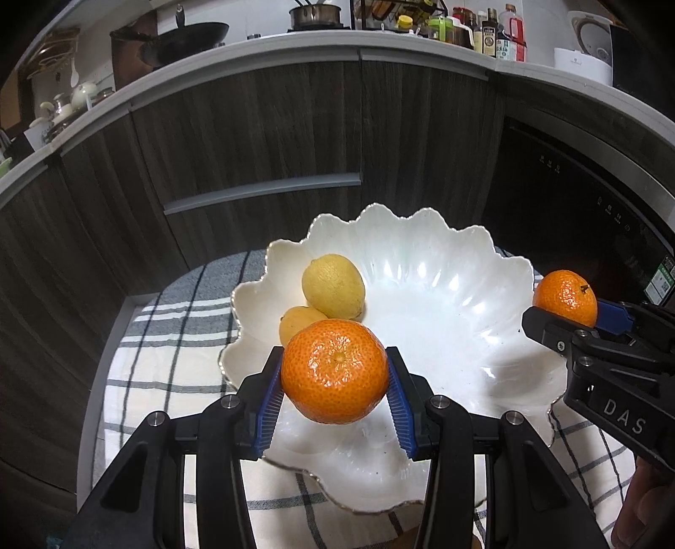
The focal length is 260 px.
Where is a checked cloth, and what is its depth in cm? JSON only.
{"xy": [165, 362], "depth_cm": 22.7}
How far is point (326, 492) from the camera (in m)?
0.105
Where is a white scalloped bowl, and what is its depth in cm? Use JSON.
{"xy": [444, 298], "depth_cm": 26.3}
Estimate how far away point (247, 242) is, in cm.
75.6
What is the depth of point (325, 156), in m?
0.603
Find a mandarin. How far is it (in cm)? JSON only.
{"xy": [333, 365], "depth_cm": 9.1}
